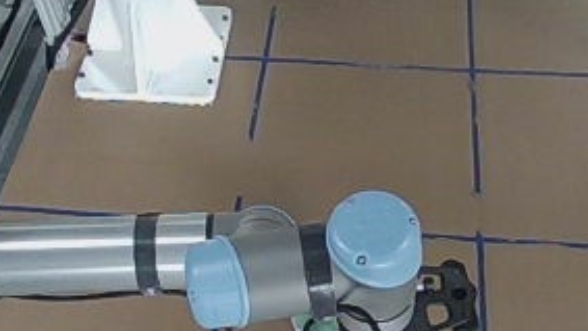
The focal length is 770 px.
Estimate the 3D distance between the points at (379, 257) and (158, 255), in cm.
24.4
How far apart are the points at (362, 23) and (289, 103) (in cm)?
27.1
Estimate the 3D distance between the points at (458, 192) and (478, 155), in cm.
9.5
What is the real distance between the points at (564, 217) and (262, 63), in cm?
63.5
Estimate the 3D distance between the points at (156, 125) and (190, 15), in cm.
21.1
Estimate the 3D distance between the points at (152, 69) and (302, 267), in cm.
93.4
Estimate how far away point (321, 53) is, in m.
1.499
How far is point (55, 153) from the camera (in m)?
1.343
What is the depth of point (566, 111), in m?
1.406
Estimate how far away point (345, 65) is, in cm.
147.5
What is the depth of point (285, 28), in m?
1.534
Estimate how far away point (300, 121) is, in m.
1.391
